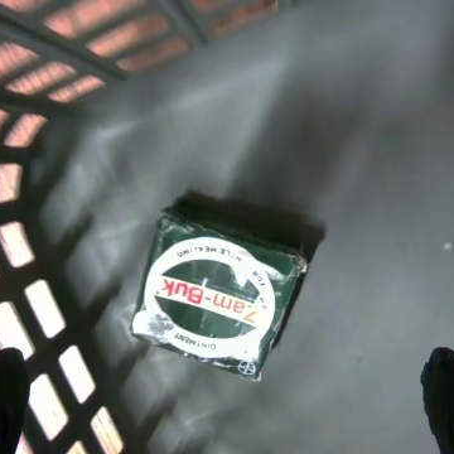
More than 100 mm wide: is that true of the teal packet? Return a boolean.
false
The teal packet is how far from the camera?
171 mm, roughly.
